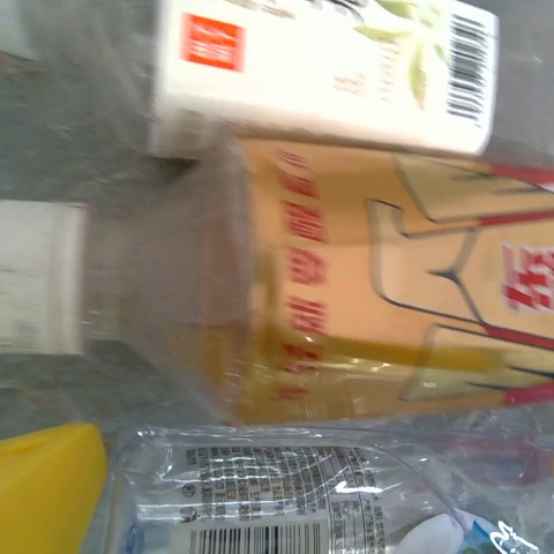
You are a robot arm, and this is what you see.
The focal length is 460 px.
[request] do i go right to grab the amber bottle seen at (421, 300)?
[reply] Yep.
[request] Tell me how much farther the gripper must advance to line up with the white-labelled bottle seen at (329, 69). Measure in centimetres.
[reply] Estimated 4.0 centimetres.
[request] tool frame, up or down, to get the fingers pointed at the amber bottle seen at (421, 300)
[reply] Move up.
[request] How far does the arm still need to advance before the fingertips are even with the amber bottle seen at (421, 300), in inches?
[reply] Approx. 0.4 inches.
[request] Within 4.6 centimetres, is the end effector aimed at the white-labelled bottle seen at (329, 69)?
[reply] Nope.
